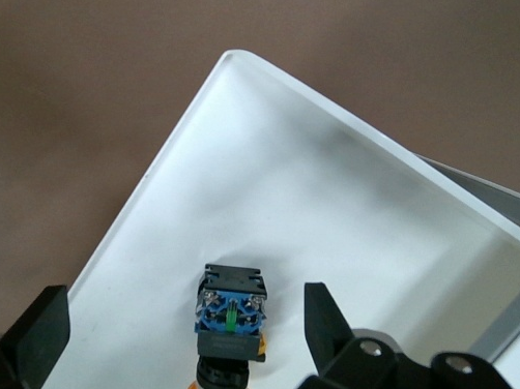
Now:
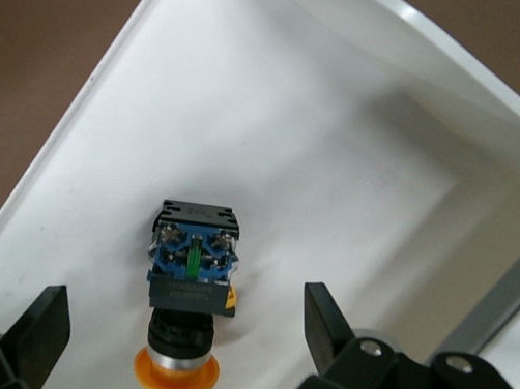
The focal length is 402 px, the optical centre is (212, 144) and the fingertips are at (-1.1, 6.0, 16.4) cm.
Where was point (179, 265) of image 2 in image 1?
[220, 323]
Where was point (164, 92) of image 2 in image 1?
[202, 181]
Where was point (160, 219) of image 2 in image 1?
[204, 287]
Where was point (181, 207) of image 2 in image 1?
[220, 272]
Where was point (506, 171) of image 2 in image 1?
[494, 232]
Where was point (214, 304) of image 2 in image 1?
[249, 352]
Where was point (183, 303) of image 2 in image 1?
[224, 352]
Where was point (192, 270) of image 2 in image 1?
[230, 326]
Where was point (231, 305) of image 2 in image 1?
[262, 352]
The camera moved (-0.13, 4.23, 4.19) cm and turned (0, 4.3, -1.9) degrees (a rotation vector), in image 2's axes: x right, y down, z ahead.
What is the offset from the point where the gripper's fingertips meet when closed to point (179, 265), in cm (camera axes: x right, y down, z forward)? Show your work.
Same point in image 1: (220, 323)
Lens distortion: small
With the camera's turn undone = (220, 323) rotated by (0, -4.3, 1.9) degrees = (184, 323)
Shift in y = 323 − 265 = 58 px
Pixels from centre = 323 − 144 = 179 px
Depth = (focal length × move down − pixels from centre × move ahead) ÷ shift = (402 × 4.23 − 179 × 4.19) ÷ 58 = (1700.46 − 750.01) ÷ 58 = 950.45 ÷ 58 = 16.4 cm
Right of the camera = (x − centre x) × depth ÷ focal length = (179 − 212) × 16.4 ÷ 402 = -1.3 cm
Down from the camera = (y − centre y) × depth ÷ focal length = (265 − 144) × 16.4 ÷ 402 = 4.9 cm
From the fingertips = (right, down, depth) − fingertips = (-1.3, 4.9, 16.4) − (-1.1, 6.0, 16.4) = (-0.2, -1.1, 0.0) cm
Between the fingers? yes
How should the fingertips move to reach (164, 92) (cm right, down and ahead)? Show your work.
Same point in image 1: (202, 181)
Lens distortion: small
With the camera's turn undone = (202, 181) rotated by (0, -4.3, 1.9) degrees = (170, 180)
Shift in y = 180 − 92 = 88 px
Pixels from centre = 180 − 144 = 36 px
Depth = (focal length × move down − pixels from centre × move ahead) ÷ shift = (402 × 4.23 − 36 × 4.19) ÷ 88 = (1700.46 − 150.84) ÷ 88 = 1549.62 ÷ 88 = 17.6 cm
Right of the camera = (x − centre x) × depth ÷ focal length = (164 − 212) × 17.6 ÷ 402 = -2.1 cm
Down from the camera = (y − centre y) × depth ÷ focal length = (92 − 144) × 17.6 ÷ 402 = -2.3 cm
From the fingertips = (right, down, depth) − fingertips = (-2.1, -2.3, 17.6) − (-1.1, 6.0, 16.4) = (-1.0, -8.3, 1.2) cm
Between the fingers? no
